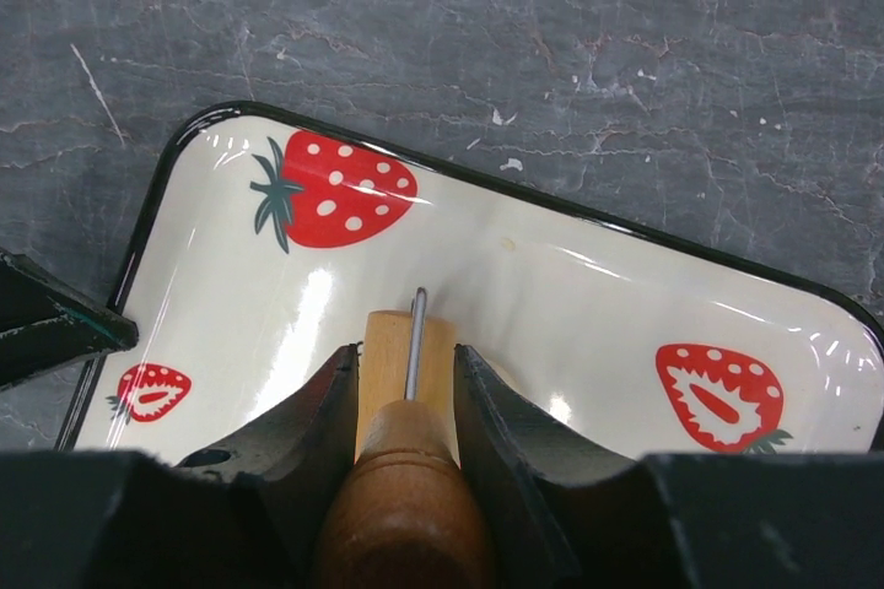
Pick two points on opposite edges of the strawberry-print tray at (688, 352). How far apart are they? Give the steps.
Physical size ≈ 31.7 cm
Edge pixels: (120, 283), (793, 276)
Size in the image = √((793 - 120)² + (283 - 276)²) = 673 px
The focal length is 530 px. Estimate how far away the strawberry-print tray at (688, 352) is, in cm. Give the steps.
Depth = focal length × physical size / size in the image = 530 × 31.7 / 673 = 25.0 cm
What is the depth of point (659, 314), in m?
0.246
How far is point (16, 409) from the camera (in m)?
0.288
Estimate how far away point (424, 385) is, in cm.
20.0
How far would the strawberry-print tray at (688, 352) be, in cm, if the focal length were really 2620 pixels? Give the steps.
Depth = focal length × physical size / size in the image = 2620 × 31.7 / 673 = 123.4 cm
